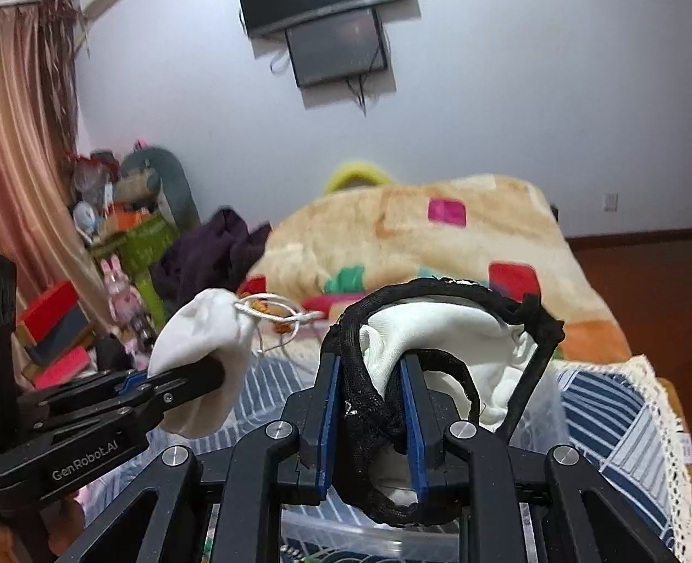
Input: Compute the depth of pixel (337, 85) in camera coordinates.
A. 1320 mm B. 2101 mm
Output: A
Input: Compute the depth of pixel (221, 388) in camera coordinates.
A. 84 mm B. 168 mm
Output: B
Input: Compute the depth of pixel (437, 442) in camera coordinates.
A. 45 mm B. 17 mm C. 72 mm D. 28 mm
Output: C
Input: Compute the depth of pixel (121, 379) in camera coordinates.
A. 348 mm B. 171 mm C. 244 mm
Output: B
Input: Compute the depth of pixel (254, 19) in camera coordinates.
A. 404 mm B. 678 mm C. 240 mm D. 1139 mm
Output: D
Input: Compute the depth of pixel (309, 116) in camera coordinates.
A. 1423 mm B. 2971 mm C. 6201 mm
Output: A
